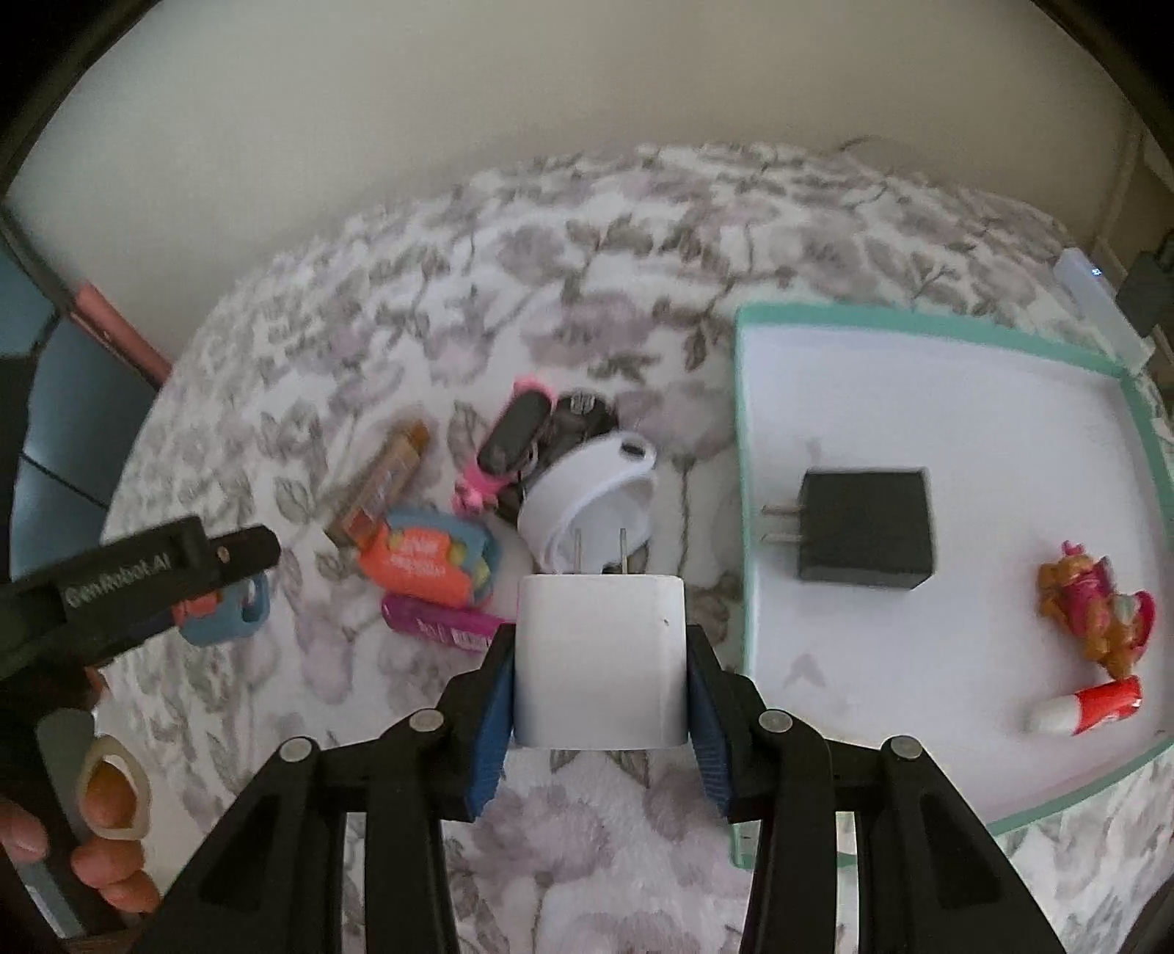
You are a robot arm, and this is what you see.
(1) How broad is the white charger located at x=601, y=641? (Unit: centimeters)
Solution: I'd estimate 3.9 cm.
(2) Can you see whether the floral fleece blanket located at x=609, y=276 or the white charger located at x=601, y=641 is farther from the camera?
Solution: The farther one is the floral fleece blanket.
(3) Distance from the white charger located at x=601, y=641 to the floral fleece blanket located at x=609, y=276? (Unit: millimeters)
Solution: My estimate is 226 mm.
